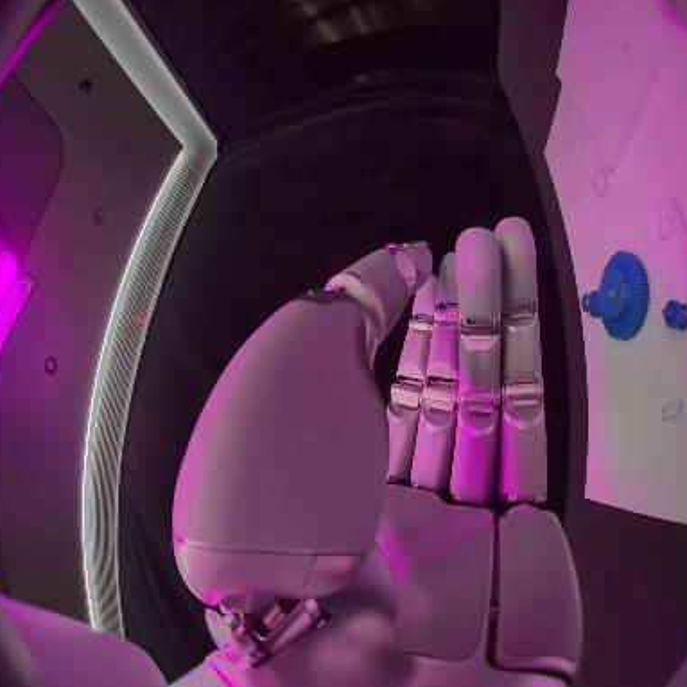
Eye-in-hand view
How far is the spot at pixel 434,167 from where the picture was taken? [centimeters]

61.7

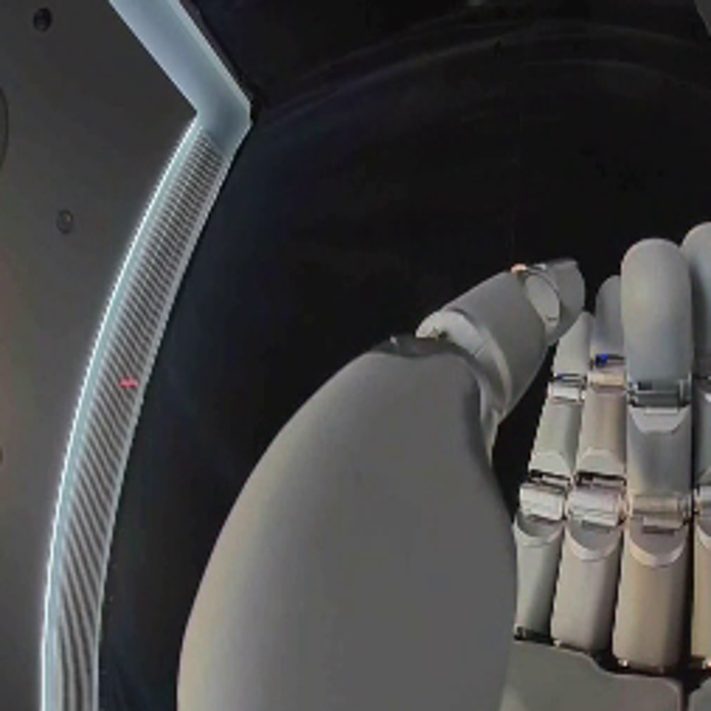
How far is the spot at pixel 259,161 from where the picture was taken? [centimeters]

151.0

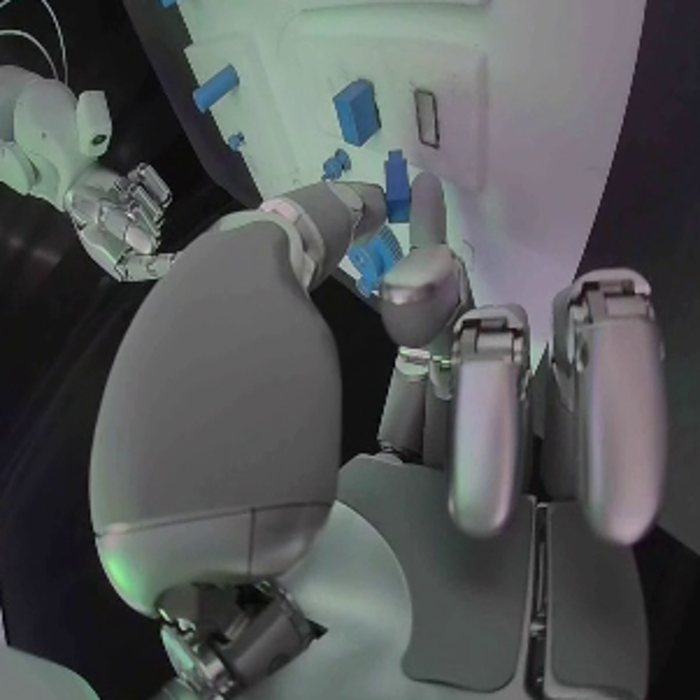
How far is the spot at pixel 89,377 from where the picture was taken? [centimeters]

89.0

